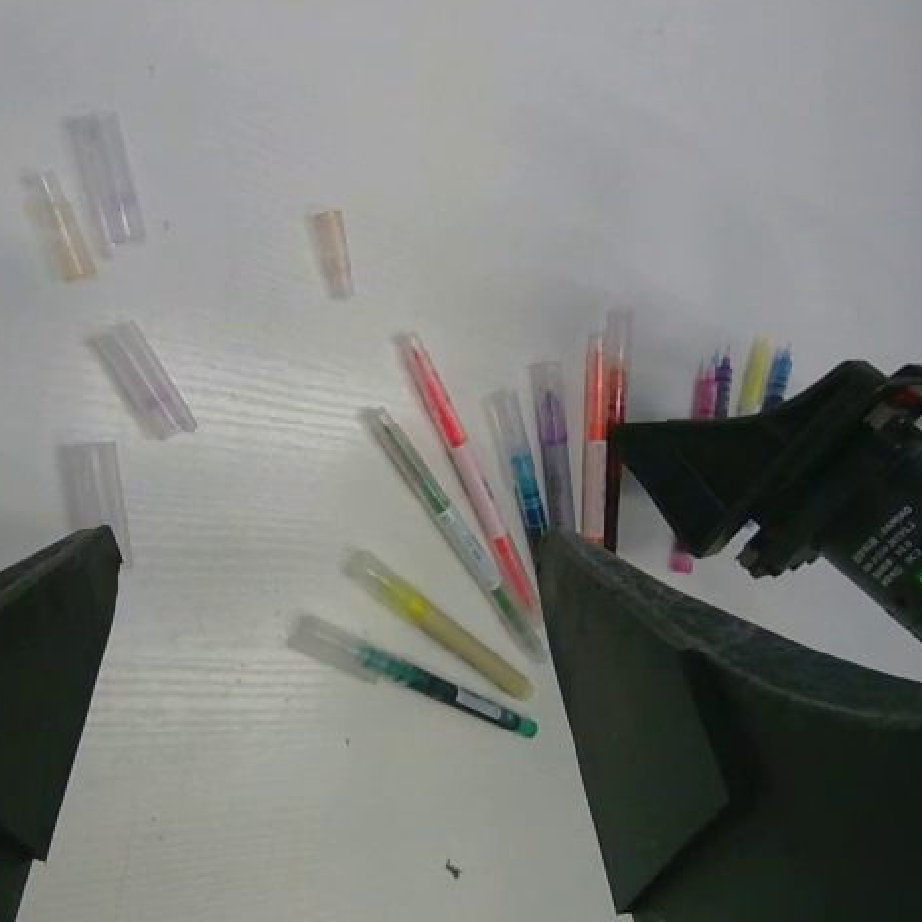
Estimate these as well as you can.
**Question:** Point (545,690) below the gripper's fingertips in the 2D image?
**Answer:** yes

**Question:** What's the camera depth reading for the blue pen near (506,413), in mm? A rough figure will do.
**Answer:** 353 mm

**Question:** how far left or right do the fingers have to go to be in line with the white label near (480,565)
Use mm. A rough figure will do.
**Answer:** right: 61 mm

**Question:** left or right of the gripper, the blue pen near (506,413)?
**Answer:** right

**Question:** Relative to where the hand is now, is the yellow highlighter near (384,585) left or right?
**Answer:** right

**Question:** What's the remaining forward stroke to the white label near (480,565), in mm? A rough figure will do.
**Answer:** 96 mm

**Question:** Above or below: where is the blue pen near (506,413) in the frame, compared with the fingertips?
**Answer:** above

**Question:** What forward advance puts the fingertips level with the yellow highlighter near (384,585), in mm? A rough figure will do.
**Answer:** 77 mm

